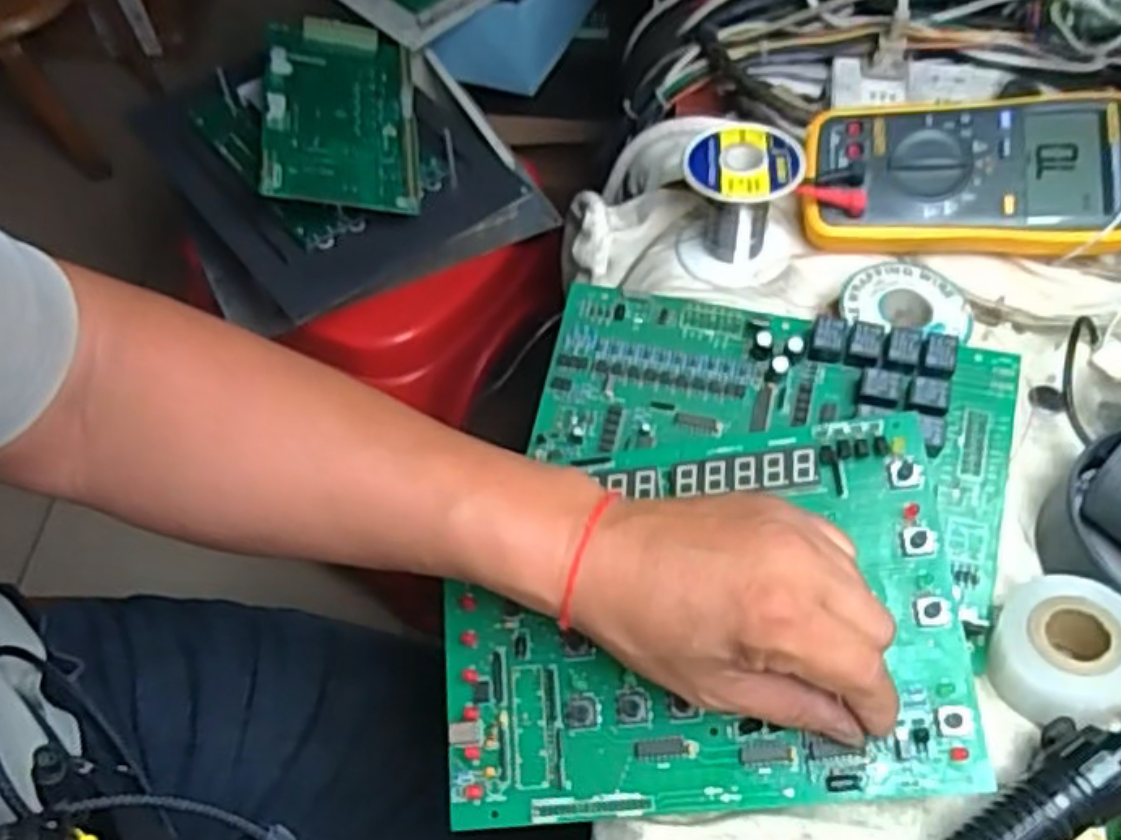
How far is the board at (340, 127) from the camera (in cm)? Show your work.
Opposite edges: (341, 21), (341, 209)
Real size ≈ 15.4 cm
Apparent size = 209 − 21 = 188 px
Focal length ≈ 940 px
Depth = focal length × real size ÷ apparent size = 940 × 15.4 ÷ 188 = 77.0 cm
